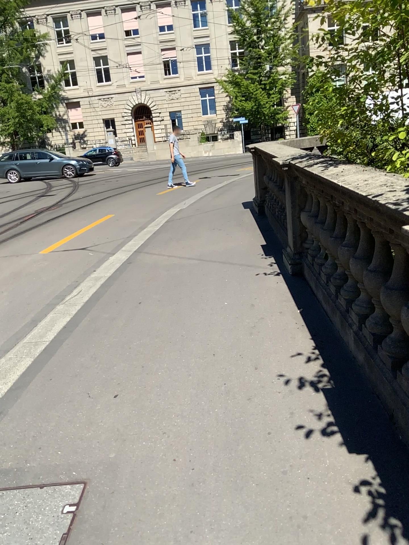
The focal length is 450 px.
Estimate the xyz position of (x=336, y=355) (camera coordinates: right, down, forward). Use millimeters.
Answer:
(803, 518, 2773)

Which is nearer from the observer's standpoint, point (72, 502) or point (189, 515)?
point (189, 515)

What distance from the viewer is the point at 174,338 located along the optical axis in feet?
10.8

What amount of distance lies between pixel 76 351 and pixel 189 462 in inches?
59.9

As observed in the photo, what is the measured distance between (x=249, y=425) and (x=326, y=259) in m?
1.76

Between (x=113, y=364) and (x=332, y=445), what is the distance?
1.56 meters

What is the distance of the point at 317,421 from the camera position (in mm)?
2191

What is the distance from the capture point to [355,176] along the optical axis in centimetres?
237

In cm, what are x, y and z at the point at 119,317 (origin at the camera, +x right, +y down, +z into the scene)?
(-73, 39, 384)

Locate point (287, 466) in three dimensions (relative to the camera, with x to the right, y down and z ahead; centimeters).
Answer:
(35, 83, 193)

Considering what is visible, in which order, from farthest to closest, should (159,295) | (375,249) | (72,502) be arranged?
(159,295), (375,249), (72,502)

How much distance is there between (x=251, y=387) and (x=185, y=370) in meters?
0.47

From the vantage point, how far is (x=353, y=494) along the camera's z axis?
68.9 inches

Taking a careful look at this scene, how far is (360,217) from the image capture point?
2316mm

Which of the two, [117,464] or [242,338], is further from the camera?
[242,338]

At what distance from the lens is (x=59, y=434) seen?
2.36m

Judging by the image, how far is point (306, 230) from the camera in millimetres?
4070

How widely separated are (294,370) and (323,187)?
1.33m

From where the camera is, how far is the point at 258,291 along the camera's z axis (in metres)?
4.02

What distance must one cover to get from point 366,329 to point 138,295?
237 cm

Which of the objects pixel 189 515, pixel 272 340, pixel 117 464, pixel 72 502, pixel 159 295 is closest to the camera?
pixel 189 515

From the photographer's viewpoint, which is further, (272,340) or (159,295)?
(159,295)

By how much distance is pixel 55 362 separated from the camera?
3.14 m
